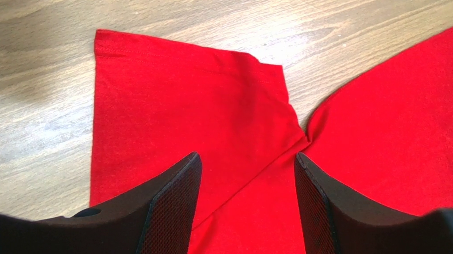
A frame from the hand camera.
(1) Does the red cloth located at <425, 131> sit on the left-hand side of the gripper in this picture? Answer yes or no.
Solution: no
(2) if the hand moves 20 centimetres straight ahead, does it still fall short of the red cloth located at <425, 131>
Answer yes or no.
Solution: no
